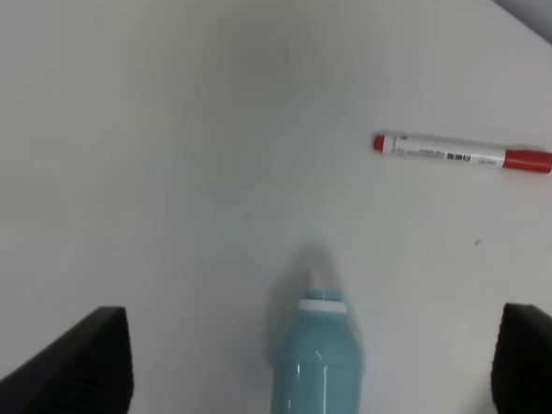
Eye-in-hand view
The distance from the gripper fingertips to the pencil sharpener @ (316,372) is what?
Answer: That's about 25.7 centimeters.
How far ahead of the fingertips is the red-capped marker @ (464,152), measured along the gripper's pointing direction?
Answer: Roughly 34.9 centimeters.
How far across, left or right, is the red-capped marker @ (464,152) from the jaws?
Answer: Just about 13.4 centimeters right.
